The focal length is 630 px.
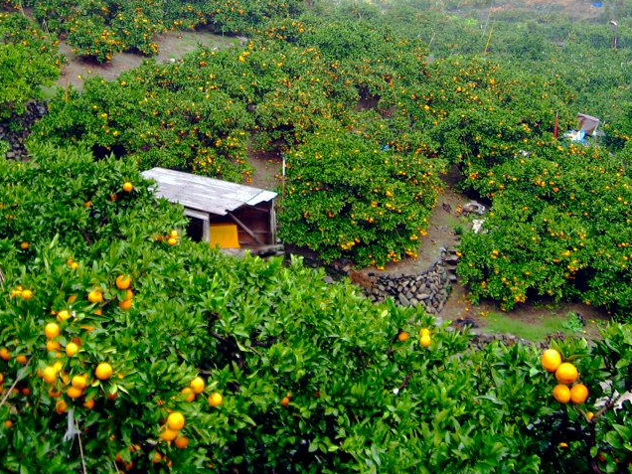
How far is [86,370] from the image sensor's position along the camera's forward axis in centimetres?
414

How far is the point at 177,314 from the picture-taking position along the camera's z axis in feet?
17.9

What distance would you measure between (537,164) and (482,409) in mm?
13395

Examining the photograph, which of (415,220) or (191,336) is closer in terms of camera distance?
(191,336)

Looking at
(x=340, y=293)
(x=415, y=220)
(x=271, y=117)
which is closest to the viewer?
(x=340, y=293)

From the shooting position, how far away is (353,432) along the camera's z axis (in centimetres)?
511

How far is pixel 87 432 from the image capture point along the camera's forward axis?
14.8 ft

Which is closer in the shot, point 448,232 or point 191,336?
point 191,336

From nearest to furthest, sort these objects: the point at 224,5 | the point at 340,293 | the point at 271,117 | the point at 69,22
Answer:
the point at 340,293 < the point at 271,117 < the point at 69,22 < the point at 224,5

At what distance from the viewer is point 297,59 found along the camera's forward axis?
20.4 meters

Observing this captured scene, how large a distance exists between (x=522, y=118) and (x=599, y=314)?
247 inches

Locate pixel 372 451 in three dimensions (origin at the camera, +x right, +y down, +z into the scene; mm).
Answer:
(386, 1513, 4546)

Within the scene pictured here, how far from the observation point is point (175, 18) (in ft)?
82.0

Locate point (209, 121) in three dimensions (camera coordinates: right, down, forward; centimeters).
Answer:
(-268, -289, 1554)

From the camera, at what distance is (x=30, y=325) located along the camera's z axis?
14.2 ft

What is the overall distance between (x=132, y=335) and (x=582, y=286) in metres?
12.9

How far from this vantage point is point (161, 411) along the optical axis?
4.34 m

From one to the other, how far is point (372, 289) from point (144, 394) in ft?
33.7

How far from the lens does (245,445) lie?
18.4 feet

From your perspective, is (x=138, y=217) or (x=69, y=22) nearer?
(x=138, y=217)

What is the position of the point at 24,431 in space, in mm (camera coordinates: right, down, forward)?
(-1940, 1300, 4035)

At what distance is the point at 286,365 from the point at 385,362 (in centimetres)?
103

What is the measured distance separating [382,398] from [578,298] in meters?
11.5
